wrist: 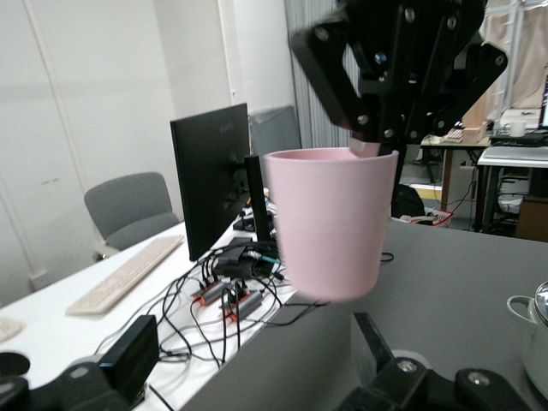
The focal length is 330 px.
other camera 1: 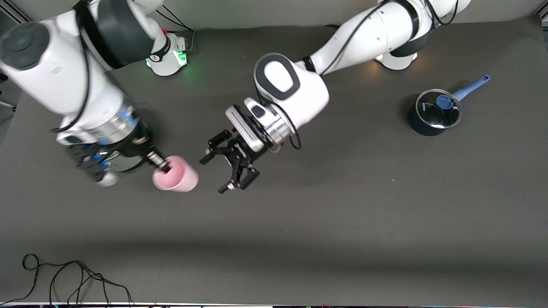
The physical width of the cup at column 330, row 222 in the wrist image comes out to 0.077 metres.
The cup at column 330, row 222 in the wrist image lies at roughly 0.207 metres from the camera.
